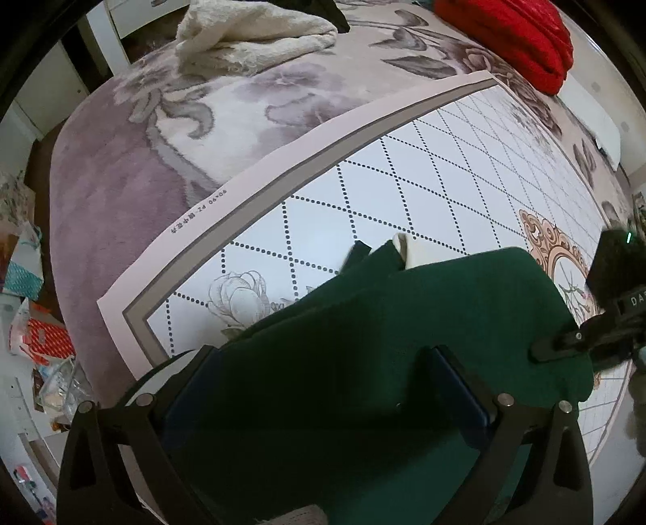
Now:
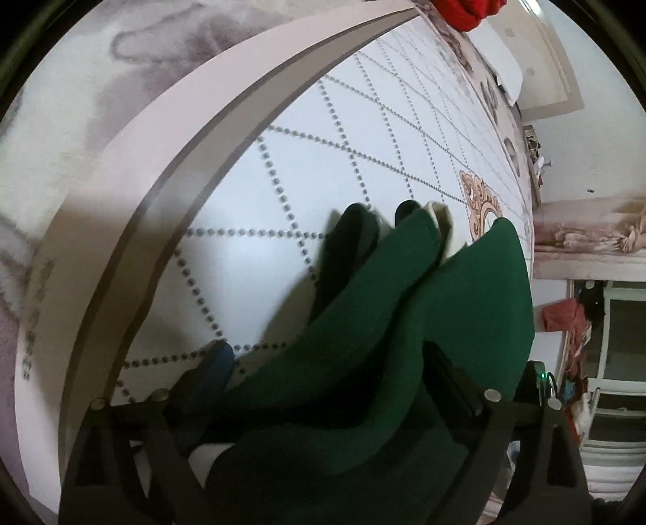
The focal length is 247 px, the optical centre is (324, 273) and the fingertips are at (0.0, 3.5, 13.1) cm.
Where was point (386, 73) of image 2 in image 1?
[440, 132]
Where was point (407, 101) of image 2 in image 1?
[460, 152]
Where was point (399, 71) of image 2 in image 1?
[455, 131]
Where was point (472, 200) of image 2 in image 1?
[536, 238]
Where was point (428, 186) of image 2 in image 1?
[473, 211]
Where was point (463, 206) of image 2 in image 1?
[522, 239]
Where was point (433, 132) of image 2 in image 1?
[487, 175]
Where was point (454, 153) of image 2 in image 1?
[514, 195]
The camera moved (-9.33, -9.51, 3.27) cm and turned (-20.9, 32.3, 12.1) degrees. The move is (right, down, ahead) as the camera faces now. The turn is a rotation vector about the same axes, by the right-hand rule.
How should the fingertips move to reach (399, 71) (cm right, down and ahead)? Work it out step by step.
Match in image 1: (455, 131)
Lens distortion: too large to triangulate
Depth: about 18.5 cm
Right of the camera: about 7.9 cm
Down from the camera: about -21.2 cm
Offset = (right, down, depth) - fingertips = (7.9, -21.2, 18.5) - (0.0, 3.5, 13.1) = (7.9, -24.7, 5.4) cm
Is that point where the fingertips would close? no
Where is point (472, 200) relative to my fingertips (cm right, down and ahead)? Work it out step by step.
Match in image 1: (536, 238)
Lens distortion: too large to triangulate
Depth: about 26.8 cm
Right of the camera: about 19.2 cm
Down from the camera: about -9.5 cm
Offset = (right, down, depth) - fingertips = (19.2, -9.5, 26.8) - (0.0, 3.5, 13.1) = (19.2, -13.0, 13.7) cm
Is that point where the fingertips would close? no
